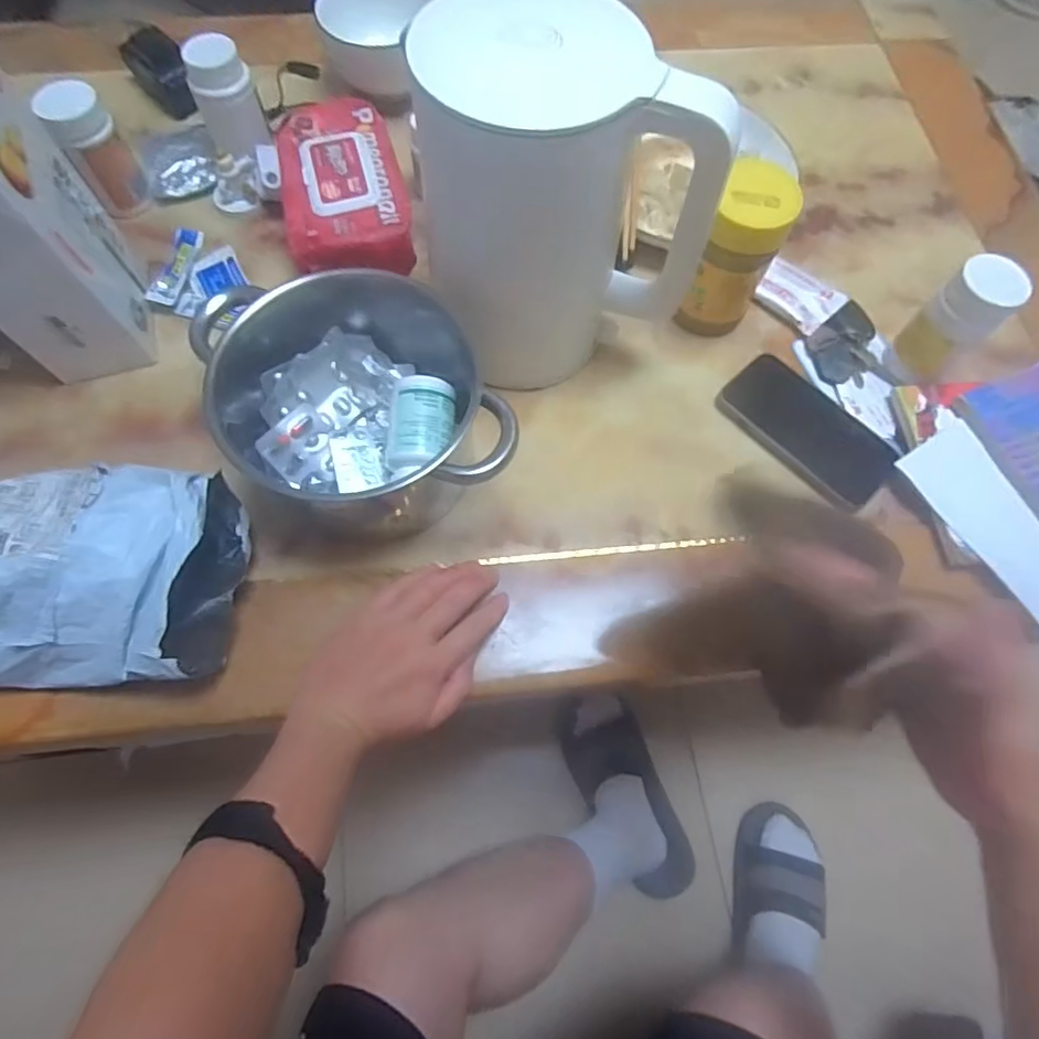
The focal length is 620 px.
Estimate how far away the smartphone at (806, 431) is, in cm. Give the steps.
Edge pixels: (735, 374), (880, 488)
True size across the line of sight ≈ 15.3 cm
Size in the image = √((880 - 735)² + (488 - 374)²) = 184 px
Depth = focal length × true size / size in the image = 620 × 15.3 / 184 = 51.6 cm
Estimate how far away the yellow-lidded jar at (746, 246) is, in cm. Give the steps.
Edge pixels: (775, 163), (709, 336)
True size across the line of sight ≈ 15.3 cm
Size in the image = √((775 - 709)² + (336 - 163)²) = 185 px
Depth = focal length × true size / size in the image = 620 × 15.3 / 185 = 51.3 cm
